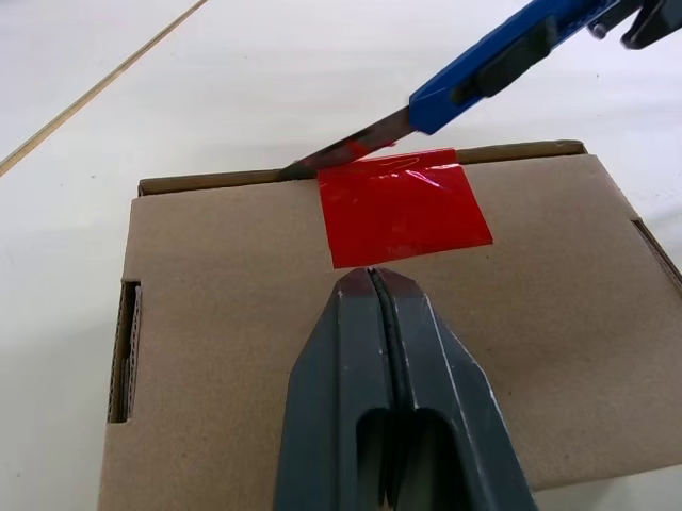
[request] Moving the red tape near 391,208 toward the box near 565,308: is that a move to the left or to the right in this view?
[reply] right
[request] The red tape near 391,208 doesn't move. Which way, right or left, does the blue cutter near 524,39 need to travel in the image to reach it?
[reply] left
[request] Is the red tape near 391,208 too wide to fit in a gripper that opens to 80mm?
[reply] nope
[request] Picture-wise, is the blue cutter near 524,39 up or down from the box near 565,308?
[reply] up
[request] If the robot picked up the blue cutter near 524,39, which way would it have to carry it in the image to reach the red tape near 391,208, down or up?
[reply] down
